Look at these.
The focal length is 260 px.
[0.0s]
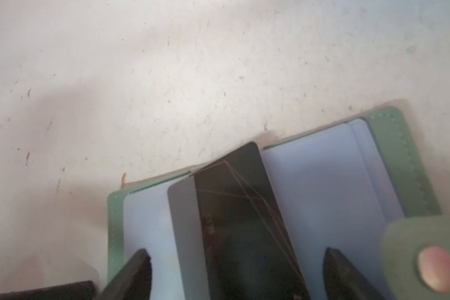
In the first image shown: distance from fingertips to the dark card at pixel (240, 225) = 0.017 m
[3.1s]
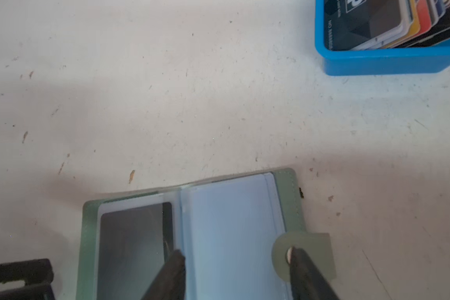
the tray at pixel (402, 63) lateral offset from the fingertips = 0.105 m right
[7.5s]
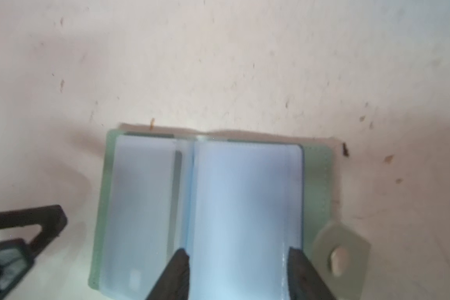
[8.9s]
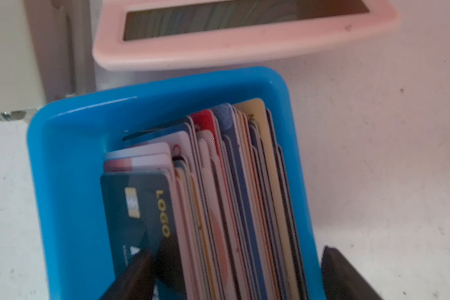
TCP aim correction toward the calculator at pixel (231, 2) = 0.000 m right, then 0.077 m up
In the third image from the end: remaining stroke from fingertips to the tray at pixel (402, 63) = 0.093 m
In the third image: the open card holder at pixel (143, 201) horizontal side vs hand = left
